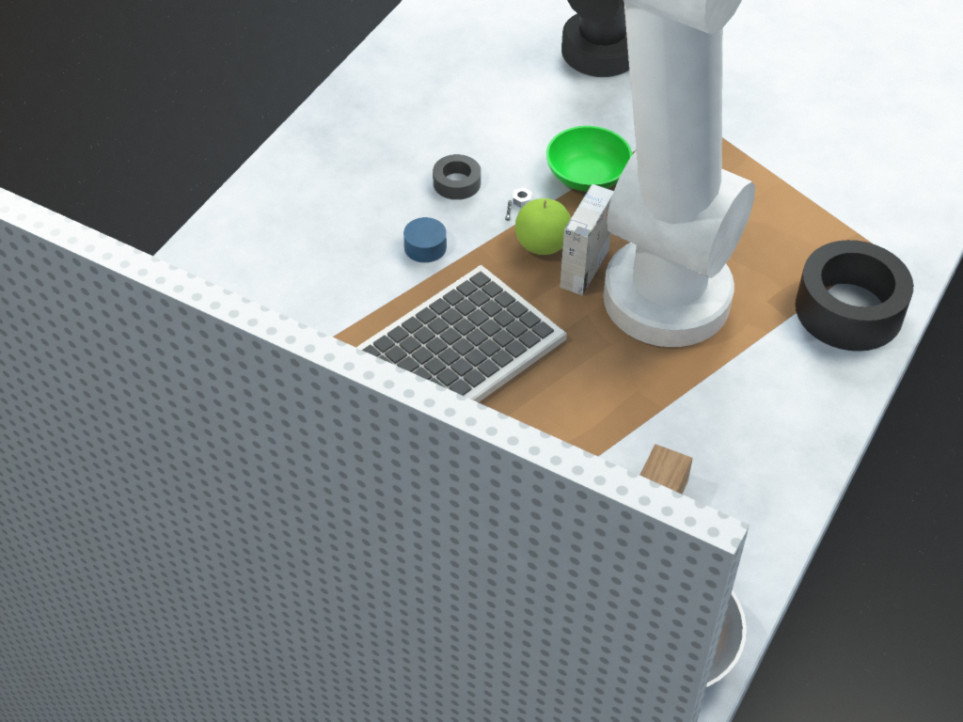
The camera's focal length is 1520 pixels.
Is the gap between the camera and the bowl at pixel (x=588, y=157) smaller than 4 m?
yes

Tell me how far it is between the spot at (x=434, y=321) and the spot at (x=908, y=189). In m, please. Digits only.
0.58

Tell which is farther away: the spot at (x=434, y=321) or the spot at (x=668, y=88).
spot at (x=434, y=321)

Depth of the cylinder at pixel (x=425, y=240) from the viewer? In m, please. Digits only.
1.63

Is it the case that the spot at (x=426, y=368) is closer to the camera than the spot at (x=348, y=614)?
no

